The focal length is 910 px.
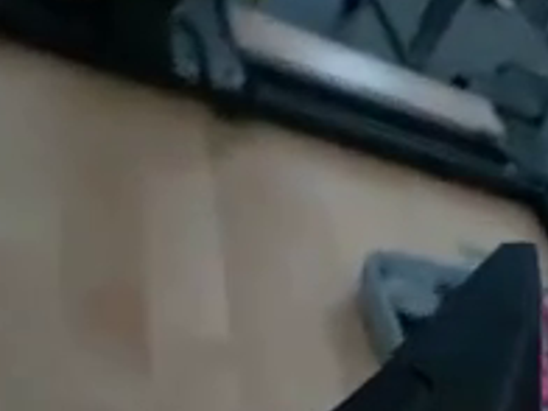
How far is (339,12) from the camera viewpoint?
120.99 inches

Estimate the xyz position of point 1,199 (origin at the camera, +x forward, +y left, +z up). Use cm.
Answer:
(49.9, 13.0, 0.4)

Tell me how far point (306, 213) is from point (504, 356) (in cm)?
53.0

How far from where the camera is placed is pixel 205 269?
52.2cm

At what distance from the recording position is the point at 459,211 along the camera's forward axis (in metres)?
0.697

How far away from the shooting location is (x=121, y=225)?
521 millimetres

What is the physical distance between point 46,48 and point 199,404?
279mm

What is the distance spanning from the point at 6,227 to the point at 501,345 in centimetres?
43.3

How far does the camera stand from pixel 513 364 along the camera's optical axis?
7.3 centimetres

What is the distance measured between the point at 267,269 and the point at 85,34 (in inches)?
8.05

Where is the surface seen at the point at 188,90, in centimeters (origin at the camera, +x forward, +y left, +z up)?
(65.1, 5.5, 7.9)

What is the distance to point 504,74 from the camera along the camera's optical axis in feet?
10.826

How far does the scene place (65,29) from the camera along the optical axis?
2.034 feet

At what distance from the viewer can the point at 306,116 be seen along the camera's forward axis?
67.7 cm

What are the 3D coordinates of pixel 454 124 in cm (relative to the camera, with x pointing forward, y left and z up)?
(79.0, -15.8, 7.1)

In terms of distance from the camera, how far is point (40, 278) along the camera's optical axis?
0.468 meters

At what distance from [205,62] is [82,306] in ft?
0.771
